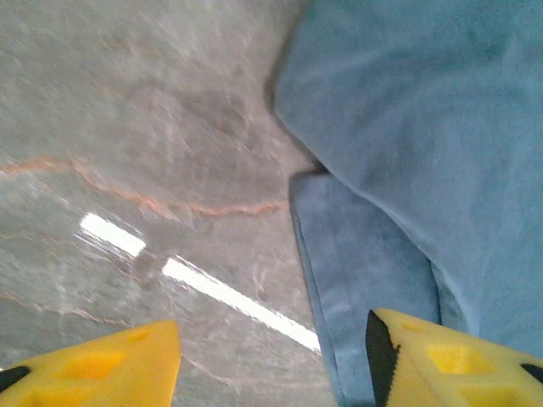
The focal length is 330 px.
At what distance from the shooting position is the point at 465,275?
211 millimetres

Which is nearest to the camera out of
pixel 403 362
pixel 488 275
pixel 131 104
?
pixel 403 362

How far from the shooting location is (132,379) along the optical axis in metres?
0.06

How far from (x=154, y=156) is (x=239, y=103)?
0.162 ft

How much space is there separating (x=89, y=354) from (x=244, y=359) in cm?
15.1

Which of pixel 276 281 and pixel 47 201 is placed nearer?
pixel 47 201

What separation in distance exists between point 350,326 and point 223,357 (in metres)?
0.08

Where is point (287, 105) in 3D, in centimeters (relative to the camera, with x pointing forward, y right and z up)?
(16.8, 1.0, 5.0)

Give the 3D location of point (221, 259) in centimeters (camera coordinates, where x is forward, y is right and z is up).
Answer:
(18.4, -2.5, -3.1)

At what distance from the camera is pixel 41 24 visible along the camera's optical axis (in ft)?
0.47

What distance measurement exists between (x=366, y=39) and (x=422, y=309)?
0.540ft

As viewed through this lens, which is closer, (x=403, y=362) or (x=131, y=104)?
(x=403, y=362)

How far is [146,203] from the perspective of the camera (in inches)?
6.69

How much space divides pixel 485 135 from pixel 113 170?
0.20 m

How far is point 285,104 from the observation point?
0.17 m

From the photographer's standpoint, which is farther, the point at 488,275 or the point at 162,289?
the point at 488,275

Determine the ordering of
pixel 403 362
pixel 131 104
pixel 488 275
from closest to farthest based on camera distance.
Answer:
1. pixel 403 362
2. pixel 131 104
3. pixel 488 275

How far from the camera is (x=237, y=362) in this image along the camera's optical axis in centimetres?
20.2

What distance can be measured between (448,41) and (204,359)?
0.22m

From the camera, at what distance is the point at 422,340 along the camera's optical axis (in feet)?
0.23

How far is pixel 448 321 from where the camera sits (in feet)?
0.71

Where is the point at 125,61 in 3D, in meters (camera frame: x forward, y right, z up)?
(0.153, -0.066, 0.066)

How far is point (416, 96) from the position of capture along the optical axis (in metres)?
0.18
